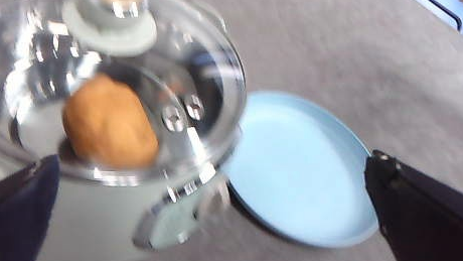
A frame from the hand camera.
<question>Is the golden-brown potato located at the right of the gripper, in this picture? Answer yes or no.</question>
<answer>No</answer>
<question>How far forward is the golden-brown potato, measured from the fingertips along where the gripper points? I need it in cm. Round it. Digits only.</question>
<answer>21</answer>
